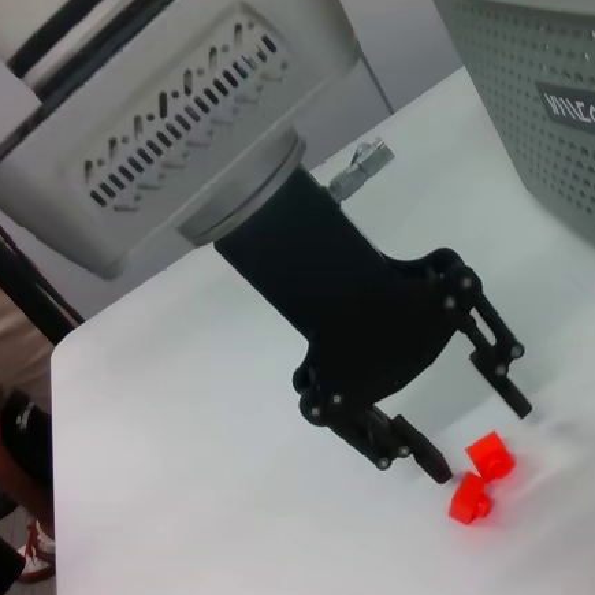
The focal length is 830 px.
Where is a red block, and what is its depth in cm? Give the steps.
Pixel: (490, 456)
Edge pixels: (480, 441), (503, 476)
Size in pixels = √((503 − 480)² + (476 − 441)²) = 42 px
Physical size ≈ 1.8 cm
Distance = focal length × physical size / size in pixels = 830 × 1.8 / 42 = 35.6 cm
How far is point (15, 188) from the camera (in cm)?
21.4
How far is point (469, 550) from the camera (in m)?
0.340
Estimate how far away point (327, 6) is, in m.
0.217
